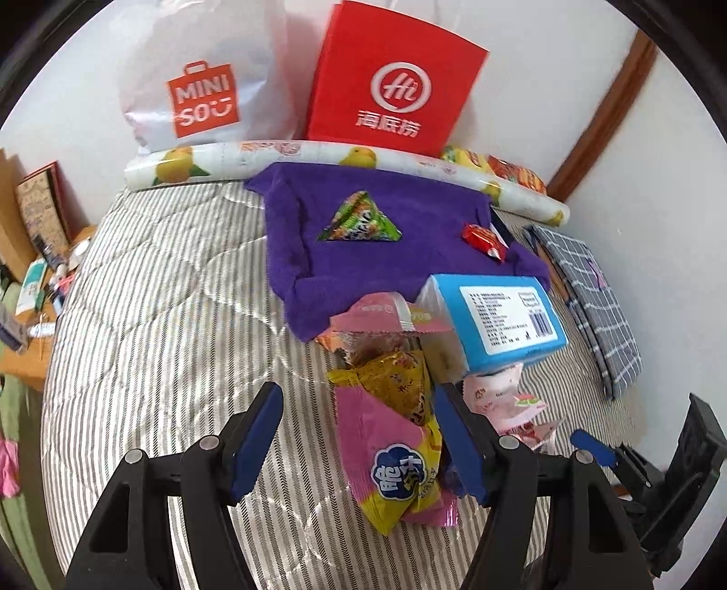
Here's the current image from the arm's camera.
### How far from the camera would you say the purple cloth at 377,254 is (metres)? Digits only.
0.296

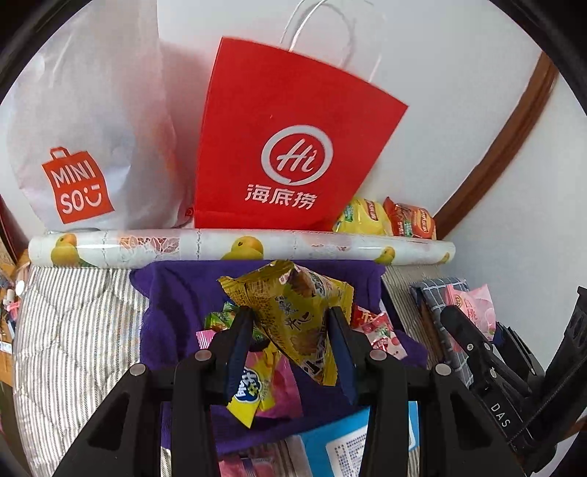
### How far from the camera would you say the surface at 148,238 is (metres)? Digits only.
0.224

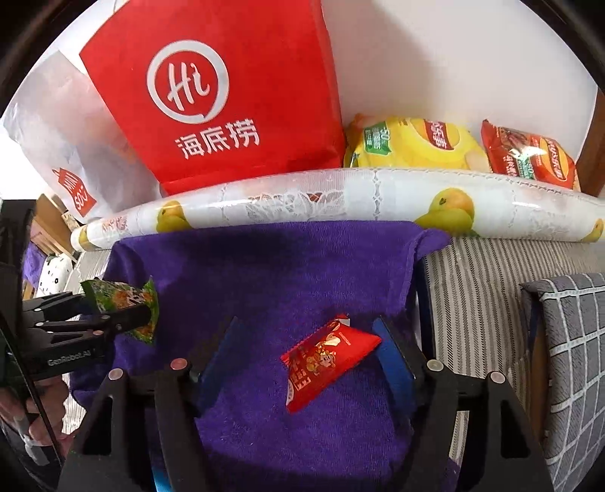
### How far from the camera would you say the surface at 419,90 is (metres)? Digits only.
0.203

